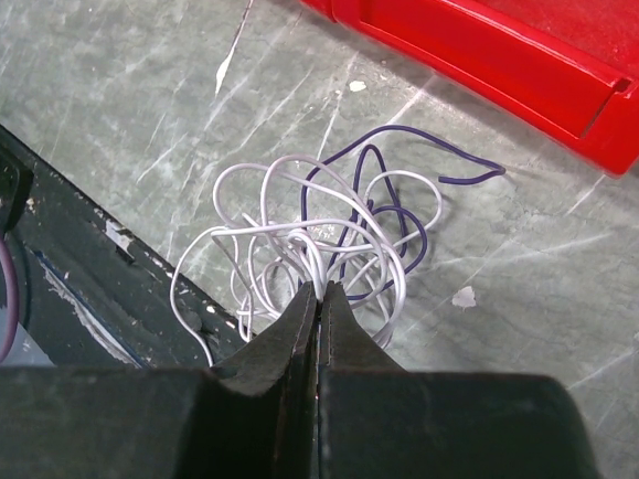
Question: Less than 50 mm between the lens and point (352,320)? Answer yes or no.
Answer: No.

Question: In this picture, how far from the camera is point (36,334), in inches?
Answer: About 13.0 in.

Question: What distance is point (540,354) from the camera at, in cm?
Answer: About 15.7 cm.

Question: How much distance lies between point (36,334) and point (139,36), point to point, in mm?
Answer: About 229 mm.

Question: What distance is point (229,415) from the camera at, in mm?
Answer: About 42 mm.

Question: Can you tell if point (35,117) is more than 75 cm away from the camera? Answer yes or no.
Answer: No.

